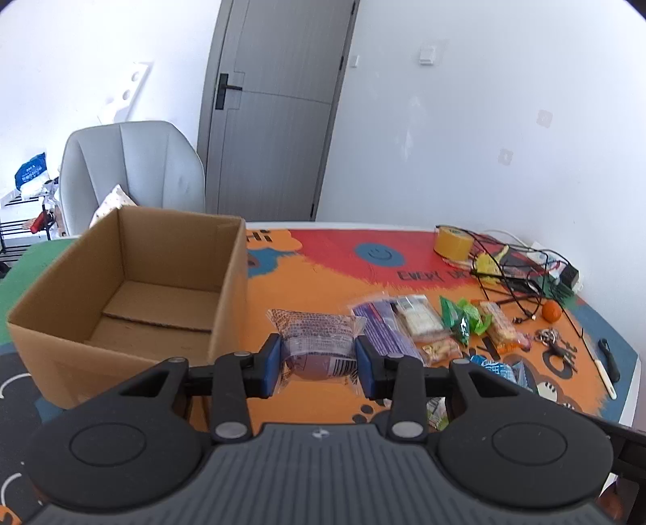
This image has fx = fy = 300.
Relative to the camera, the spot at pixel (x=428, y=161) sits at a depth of 43.8 in.
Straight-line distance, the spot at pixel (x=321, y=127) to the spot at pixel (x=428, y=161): 38.7 in.
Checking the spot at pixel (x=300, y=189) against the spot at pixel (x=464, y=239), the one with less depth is the spot at pixel (x=464, y=239).
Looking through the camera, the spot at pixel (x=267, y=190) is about 76.2 in away.
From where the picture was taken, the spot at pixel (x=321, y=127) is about 72.3 in away.
